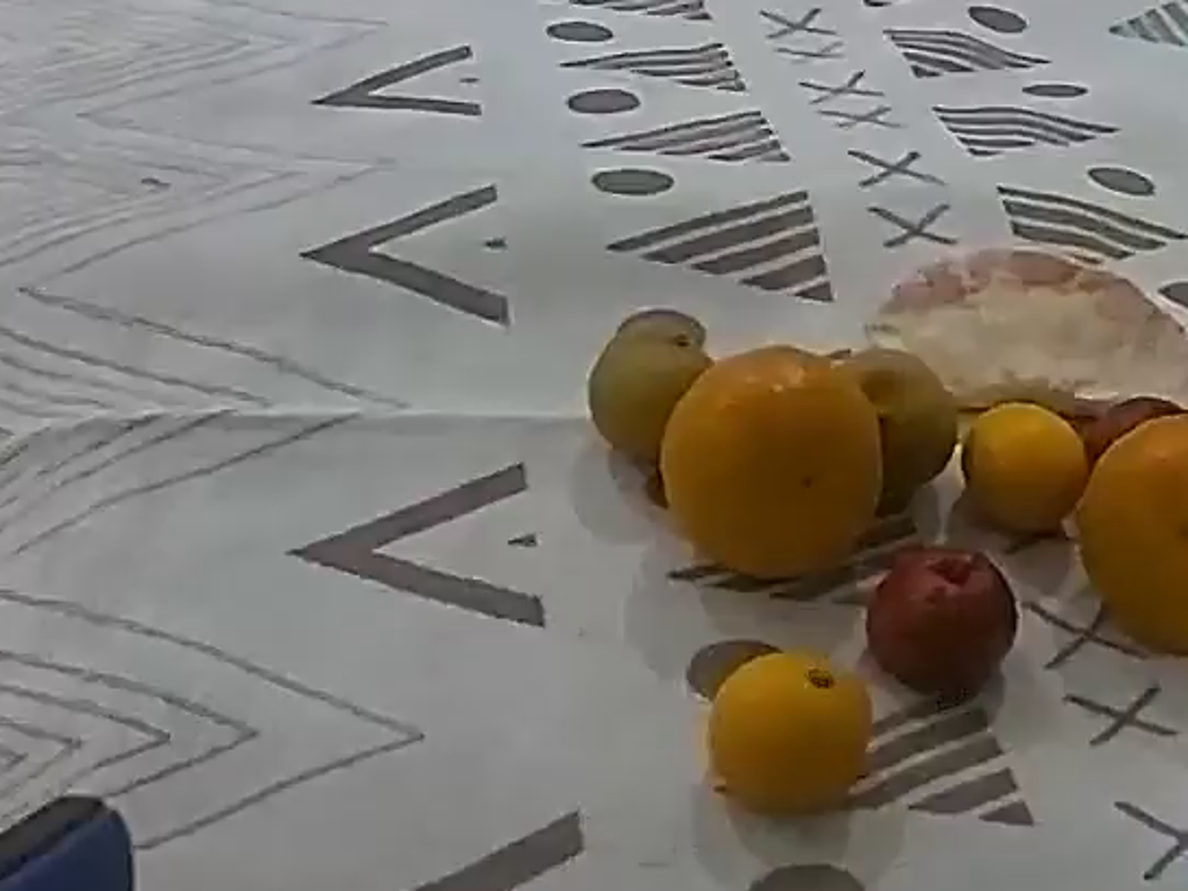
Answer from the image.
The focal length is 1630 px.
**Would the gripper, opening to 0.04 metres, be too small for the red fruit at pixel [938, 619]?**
No

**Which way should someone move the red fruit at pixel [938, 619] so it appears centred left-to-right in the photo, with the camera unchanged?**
left

